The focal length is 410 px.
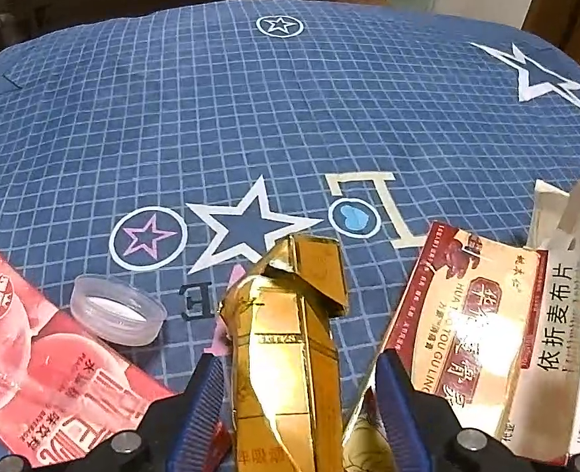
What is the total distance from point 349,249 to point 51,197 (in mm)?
168

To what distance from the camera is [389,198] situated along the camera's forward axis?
0.714 feet

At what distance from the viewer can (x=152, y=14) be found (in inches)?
14.21

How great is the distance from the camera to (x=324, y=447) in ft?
0.327

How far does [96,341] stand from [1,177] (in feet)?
0.561

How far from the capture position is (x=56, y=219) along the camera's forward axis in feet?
0.643

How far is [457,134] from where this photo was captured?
262 mm

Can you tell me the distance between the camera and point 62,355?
11.8cm

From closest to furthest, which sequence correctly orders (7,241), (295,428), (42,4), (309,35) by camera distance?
(295,428) → (7,241) → (309,35) → (42,4)

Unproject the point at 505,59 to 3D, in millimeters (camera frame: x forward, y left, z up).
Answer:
(362, -226, 192)

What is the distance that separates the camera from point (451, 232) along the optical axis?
0.538 ft

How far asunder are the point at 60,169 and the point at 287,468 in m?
0.214

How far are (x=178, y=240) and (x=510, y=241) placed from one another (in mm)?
177

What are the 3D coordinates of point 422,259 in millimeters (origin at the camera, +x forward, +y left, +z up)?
(158, -53, -9)

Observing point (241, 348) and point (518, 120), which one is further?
point (518, 120)

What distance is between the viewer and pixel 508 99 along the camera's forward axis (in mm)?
307

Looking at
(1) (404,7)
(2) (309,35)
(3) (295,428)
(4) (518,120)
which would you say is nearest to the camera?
(3) (295,428)

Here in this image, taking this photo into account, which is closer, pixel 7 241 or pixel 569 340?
pixel 569 340

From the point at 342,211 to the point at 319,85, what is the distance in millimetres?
123

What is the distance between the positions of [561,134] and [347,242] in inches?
9.46

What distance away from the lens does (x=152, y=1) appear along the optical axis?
732 millimetres

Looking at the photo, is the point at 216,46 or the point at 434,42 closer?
the point at 216,46

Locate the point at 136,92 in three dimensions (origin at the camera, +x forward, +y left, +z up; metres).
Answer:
(0.269, 0.111, 0.106)
